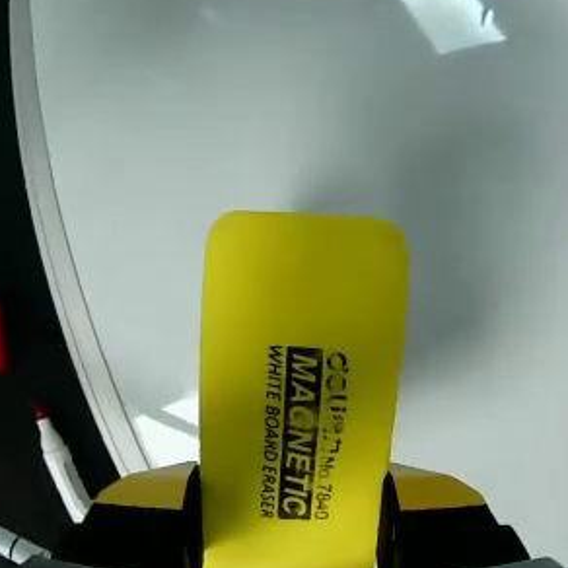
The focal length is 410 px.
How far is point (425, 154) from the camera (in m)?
0.18
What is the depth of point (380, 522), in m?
0.08
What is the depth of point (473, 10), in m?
0.18
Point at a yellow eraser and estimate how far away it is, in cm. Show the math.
Location: (304, 290)
Opposite edges: (200, 405), (394, 413)
Apparent span = sqrt((394 - 200)^2 + (413 - 405)^2) = 194 px
Real span: about 4.3 cm
Depth = focal length * real span / apparent span = 410 * 4.3 / 194 = 9.1 cm
